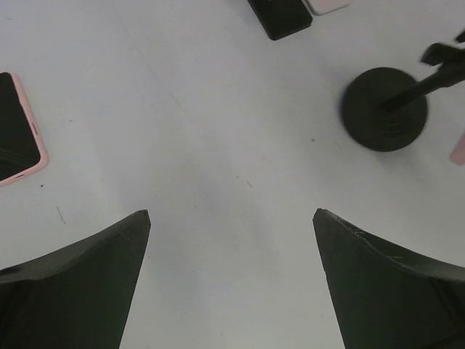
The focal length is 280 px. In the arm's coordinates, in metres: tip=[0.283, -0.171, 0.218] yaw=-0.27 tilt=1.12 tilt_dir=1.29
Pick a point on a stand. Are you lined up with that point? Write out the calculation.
Stand: pixel (385, 109)
Spot straight below the gripper: (232, 231)
Error right in the image ≈ 0.201 m
Error up in the image ≈ 0.153 m
Image right, in the arm's axes = (cos(yaw), sin(yaw)) = (cos(-0.27), sin(-0.27)) = (0.964, -0.267)
Image up, in the arm's axes = (-sin(yaw), cos(yaw)) = (0.267, 0.964)
Move = error right × image right + error up × image up = 0.201 × (0.964, -0.267) + 0.153 × (0.267, 0.964) = (0.235, 0.094) m
Target = tip + move = (0.283, -0.171) + (0.235, 0.094) = (0.518, -0.077) m
Distance to move = √(0.235² + 0.094²) = 0.253 m
Lined up (within 0.02 m)? 0.253 ≥ 0.02, so no
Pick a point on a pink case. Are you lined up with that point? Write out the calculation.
Pink case: pixel (15, 131)
Spot straight below the gripper: (232, 231)
Error right in the image ≈ -0.283 m
Error up in the image ≈ 0.131 m
Image right, in the arm's axes = (cos(yaw), sin(yaw)) = (cos(-0.27), sin(-0.27)) = (0.964, -0.267)
Image up, in the arm's axes = (-sin(yaw), cos(yaw)) = (0.267, 0.964)
Move = error right × image right + error up × image up = -0.283 × (0.964, -0.267) + 0.131 × (0.267, 0.964) = (-0.238, 0.202) m
Target = tip + move = (0.283, -0.171) + (-0.238, 0.202) = (0.045, 0.031) m
Distance to move = √((-0.238)² + 0.202²) = 0.312 m
Lined up (within 0.02 m)? 0.312 ≥ 0.02, so no
